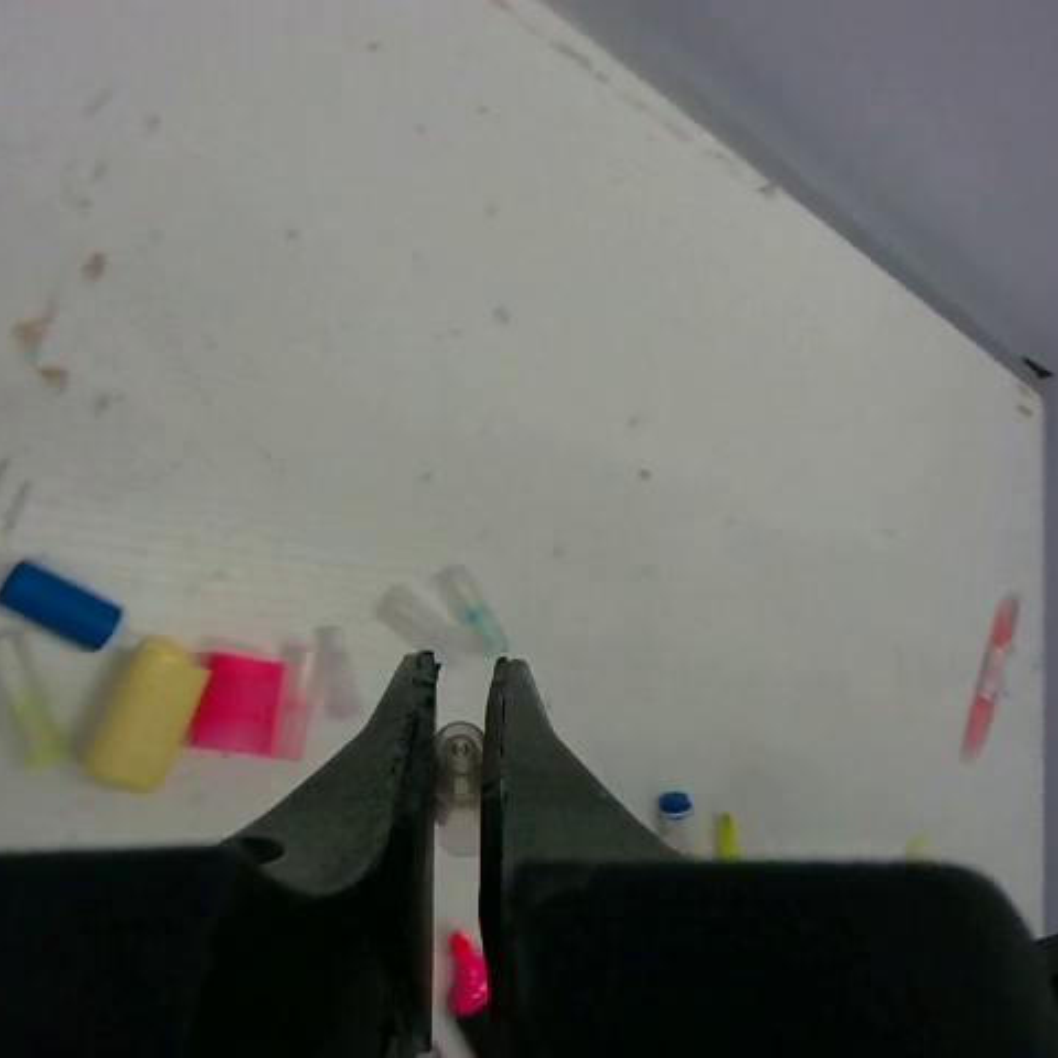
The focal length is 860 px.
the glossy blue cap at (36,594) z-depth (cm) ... 24
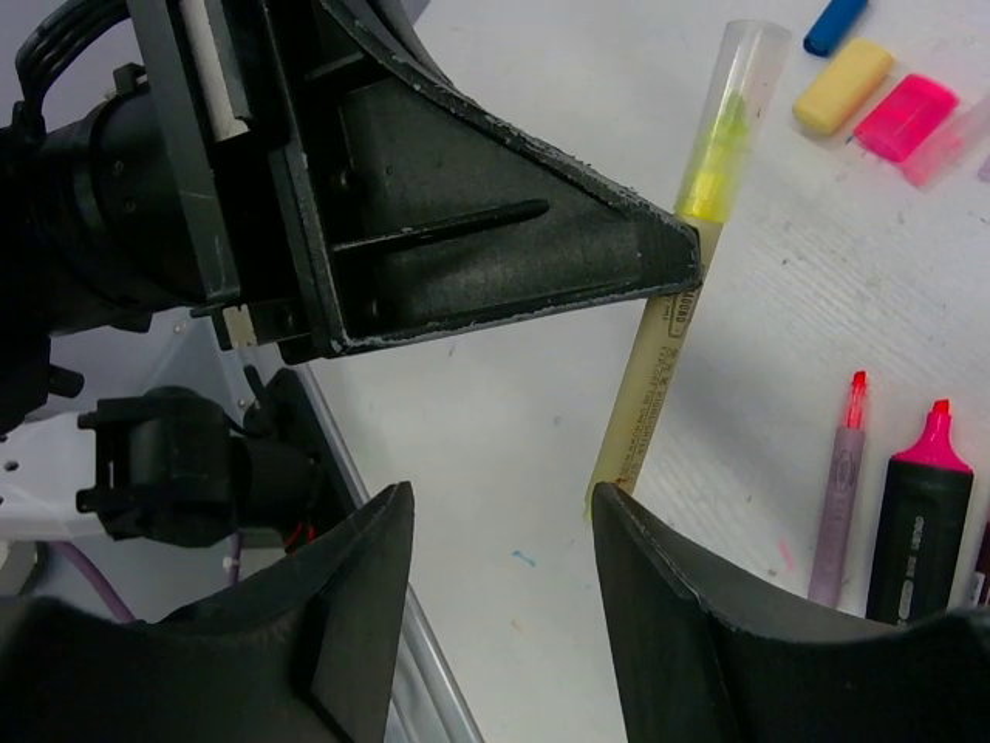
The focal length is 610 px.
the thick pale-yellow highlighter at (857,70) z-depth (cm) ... 27
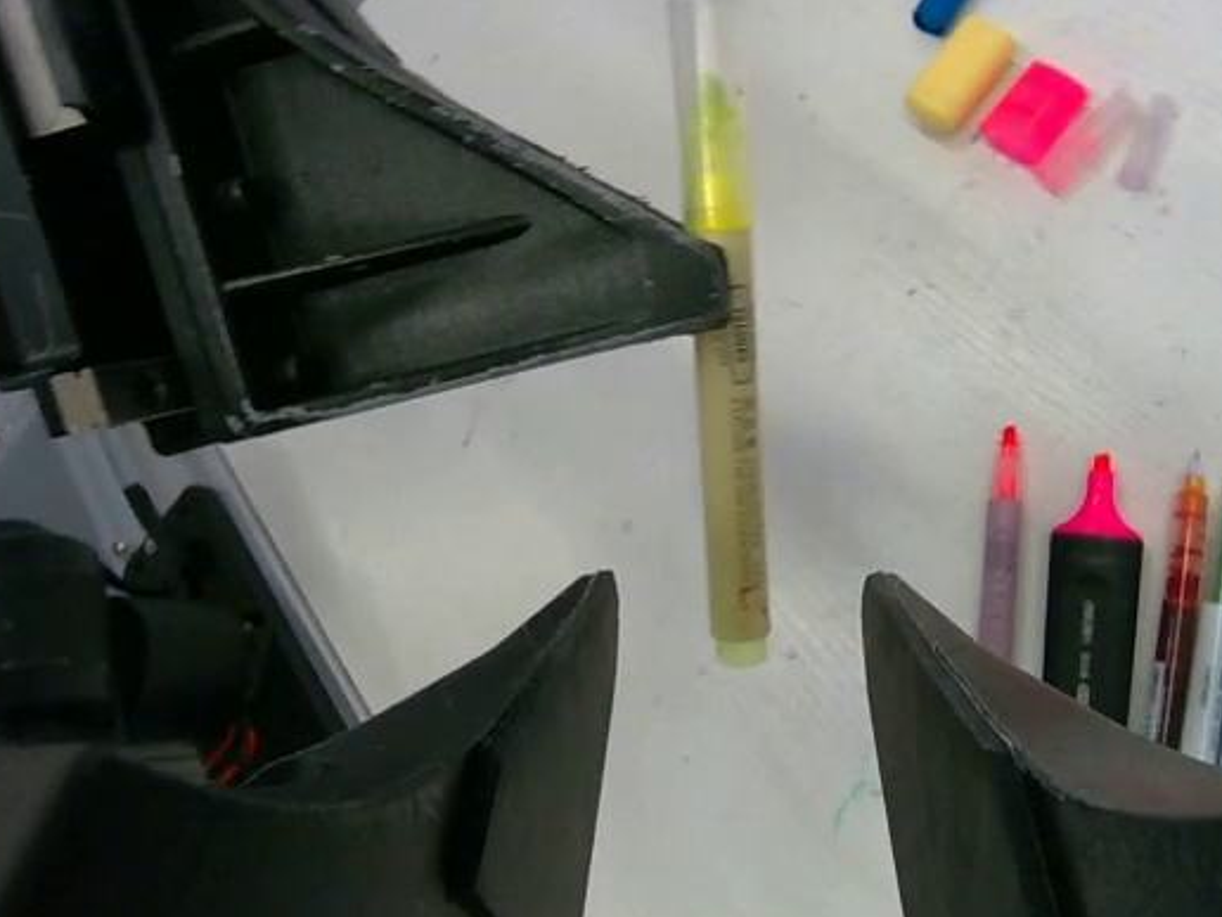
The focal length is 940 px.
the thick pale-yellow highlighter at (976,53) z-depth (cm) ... 34
